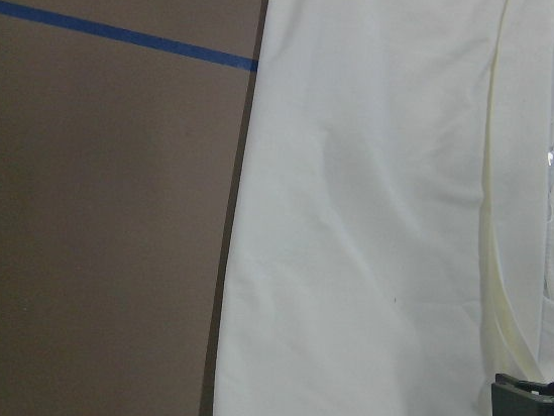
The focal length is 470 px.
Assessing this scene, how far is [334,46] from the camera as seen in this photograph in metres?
0.40

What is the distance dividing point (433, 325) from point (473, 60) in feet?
0.78

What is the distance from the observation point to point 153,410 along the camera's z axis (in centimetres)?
34.1

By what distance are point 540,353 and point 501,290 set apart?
66mm

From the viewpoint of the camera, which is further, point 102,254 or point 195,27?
point 195,27

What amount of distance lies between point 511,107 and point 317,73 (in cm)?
18.0

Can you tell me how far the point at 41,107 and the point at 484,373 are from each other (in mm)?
409

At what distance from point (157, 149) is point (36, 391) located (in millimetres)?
194

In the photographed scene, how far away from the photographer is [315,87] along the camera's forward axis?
388 mm

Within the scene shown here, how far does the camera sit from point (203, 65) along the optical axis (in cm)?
37.6

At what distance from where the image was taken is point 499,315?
39.6cm

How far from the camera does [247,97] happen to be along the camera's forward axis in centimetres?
38.1

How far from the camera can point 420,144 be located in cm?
40.1

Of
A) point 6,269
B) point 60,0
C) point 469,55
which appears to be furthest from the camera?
point 469,55

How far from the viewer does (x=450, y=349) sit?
38.6 cm

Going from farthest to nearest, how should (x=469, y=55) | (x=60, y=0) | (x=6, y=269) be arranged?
1. (x=469, y=55)
2. (x=60, y=0)
3. (x=6, y=269)

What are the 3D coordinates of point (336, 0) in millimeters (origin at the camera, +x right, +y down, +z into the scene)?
(51, -177, 405)

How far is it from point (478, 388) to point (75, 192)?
357 mm

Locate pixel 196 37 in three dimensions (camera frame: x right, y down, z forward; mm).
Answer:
(-64, -136, 377)

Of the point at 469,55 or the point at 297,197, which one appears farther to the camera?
the point at 469,55

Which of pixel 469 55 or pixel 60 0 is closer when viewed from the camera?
pixel 60 0

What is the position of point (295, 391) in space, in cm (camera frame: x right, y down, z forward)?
(1.4, 14.0, 35.5)

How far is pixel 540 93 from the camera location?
0.43 m
